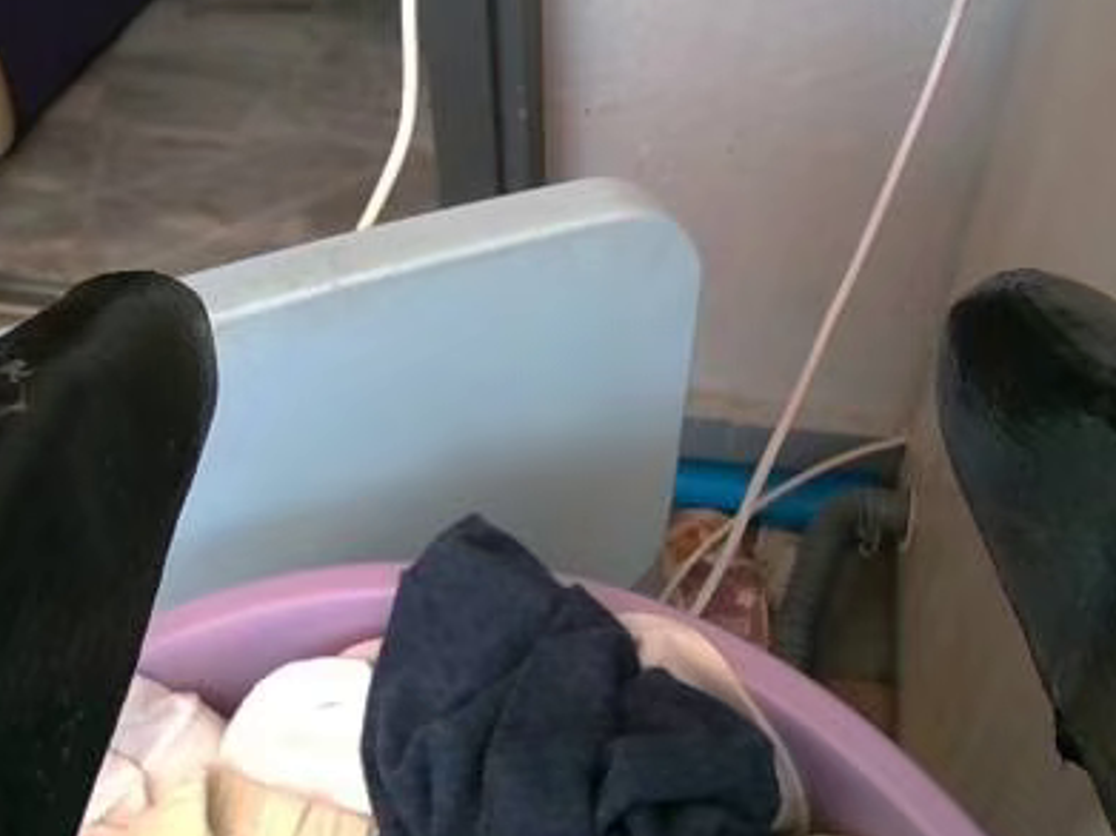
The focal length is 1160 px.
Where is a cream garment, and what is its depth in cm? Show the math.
Pixel: (295, 731)
Opposite edges: (295, 790), (297, 662)
Size in pixels = √((297 − 295)² + (790 − 662)²) = 128 px
Physical size ≈ 3.6 cm
Distance from the camera = focal length × physical size / size in pixels = 1160 × 3.6 / 128 = 32.6 cm
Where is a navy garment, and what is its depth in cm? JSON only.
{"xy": [580, 803], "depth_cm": 27.4}
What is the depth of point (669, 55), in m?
0.892
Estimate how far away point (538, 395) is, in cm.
42.9
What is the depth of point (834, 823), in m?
0.315
